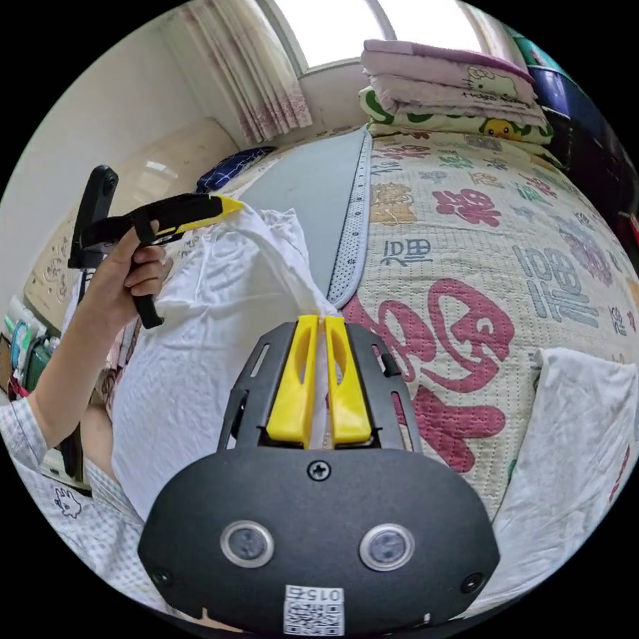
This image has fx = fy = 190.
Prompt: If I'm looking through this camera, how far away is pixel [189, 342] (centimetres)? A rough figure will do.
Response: approximately 31 centimetres

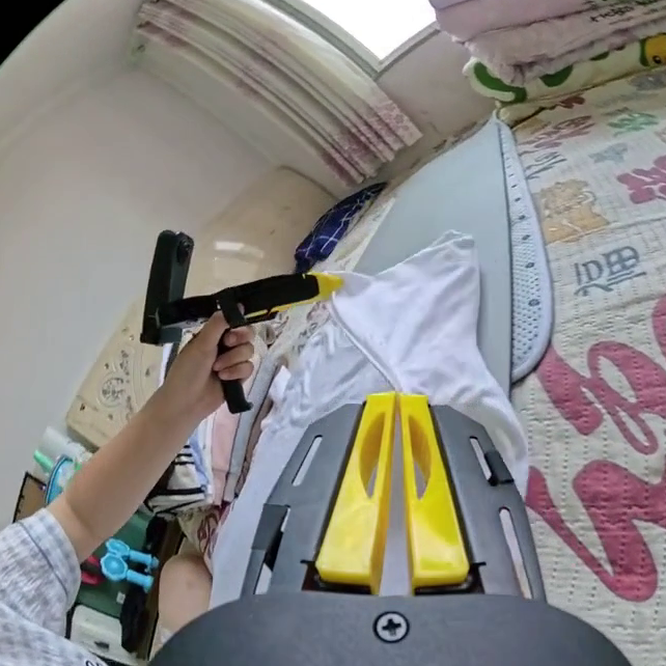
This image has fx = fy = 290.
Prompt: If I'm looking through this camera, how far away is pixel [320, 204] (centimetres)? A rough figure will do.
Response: approximately 221 centimetres

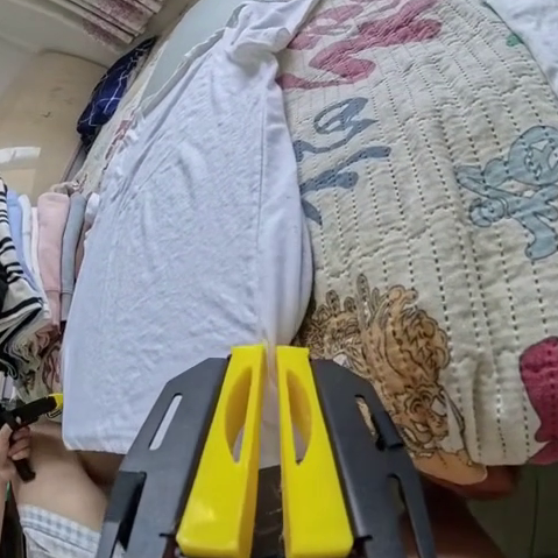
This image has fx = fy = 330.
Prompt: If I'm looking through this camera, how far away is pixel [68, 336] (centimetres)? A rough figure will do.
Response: approximately 57 centimetres

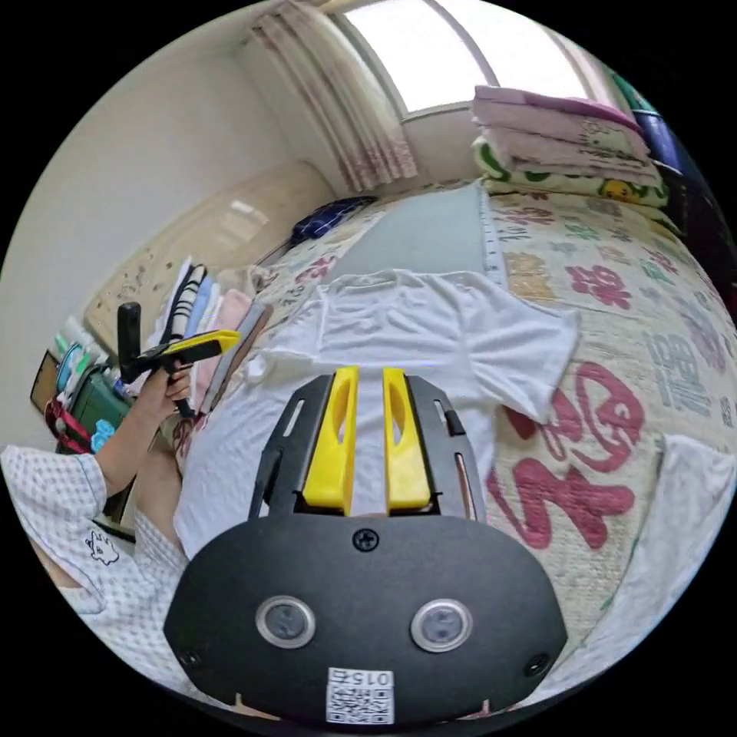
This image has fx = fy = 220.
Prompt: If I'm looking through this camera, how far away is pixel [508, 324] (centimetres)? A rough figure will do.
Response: approximately 30 centimetres

